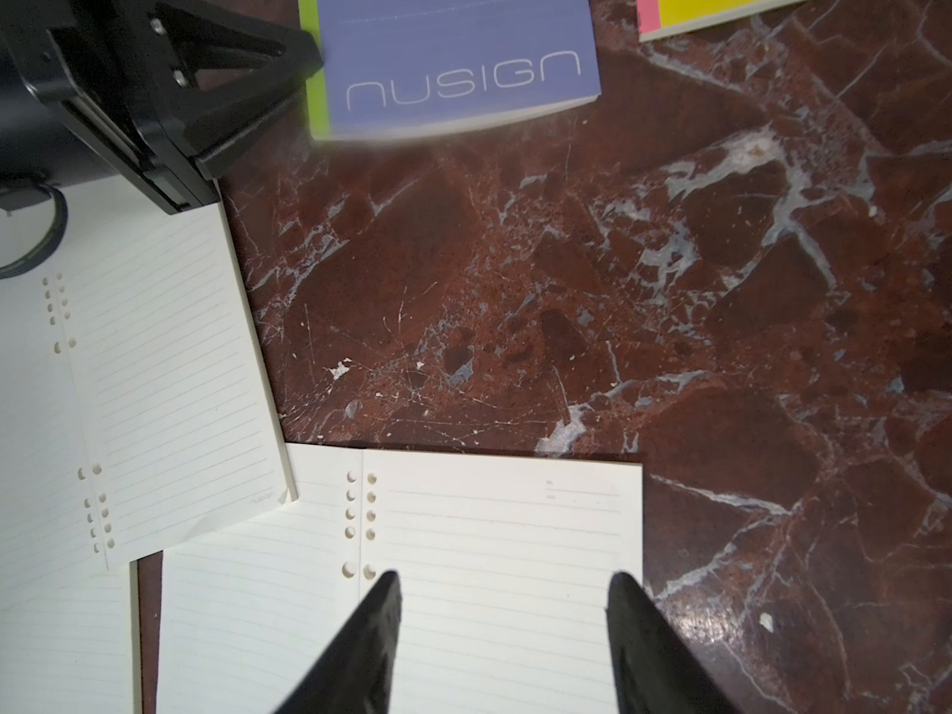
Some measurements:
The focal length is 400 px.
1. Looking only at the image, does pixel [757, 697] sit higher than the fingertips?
No.
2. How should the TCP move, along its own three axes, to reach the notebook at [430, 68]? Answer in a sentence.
In gripper coordinates, the offset from the fingertips to the notebook at [430, 68] is 41 mm left, 122 mm up and 190 mm forward.
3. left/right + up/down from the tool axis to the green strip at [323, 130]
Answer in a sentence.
To face the green strip at [323, 130] head-on, the hand should translate 96 mm left and 94 mm up.
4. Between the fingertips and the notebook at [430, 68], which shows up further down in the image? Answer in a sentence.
The fingertips are further down in the image.
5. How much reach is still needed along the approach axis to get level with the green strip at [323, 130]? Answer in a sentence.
The forward offset of the green strip at [323, 130] from the gripper's fingertips along the gripper's pointing direction is 173 mm.
